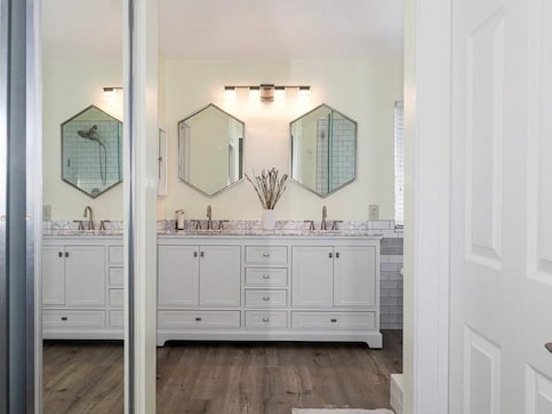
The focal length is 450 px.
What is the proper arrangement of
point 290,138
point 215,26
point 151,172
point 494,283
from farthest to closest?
point 290,138, point 215,26, point 151,172, point 494,283

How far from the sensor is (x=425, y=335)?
1429mm

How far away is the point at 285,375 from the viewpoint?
300 centimetres

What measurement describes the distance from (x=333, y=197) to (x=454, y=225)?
2.73m

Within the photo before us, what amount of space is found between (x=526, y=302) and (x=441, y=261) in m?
0.38

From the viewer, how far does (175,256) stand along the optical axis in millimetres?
3578

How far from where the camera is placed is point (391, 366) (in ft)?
10.6

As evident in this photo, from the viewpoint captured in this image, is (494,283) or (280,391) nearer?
(494,283)

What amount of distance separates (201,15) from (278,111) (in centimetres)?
121

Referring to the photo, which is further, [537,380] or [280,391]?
[280,391]

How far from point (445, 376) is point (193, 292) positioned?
248cm

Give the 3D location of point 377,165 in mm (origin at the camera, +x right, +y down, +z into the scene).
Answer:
(920, -379, 4113)

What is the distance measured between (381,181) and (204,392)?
2408mm

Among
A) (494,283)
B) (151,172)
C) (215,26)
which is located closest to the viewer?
(494,283)

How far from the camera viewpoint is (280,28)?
11.0ft

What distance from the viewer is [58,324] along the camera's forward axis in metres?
1.40

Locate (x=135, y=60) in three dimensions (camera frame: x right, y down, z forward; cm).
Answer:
(-61, -63, 190)

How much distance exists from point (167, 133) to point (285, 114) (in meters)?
1.09

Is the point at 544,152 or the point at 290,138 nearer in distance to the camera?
the point at 544,152

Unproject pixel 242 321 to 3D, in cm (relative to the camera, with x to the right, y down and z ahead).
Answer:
(-27, 93, 361)

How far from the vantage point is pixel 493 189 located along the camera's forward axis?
1.19 metres

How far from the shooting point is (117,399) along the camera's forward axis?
70.0 inches

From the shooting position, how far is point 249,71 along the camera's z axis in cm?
408
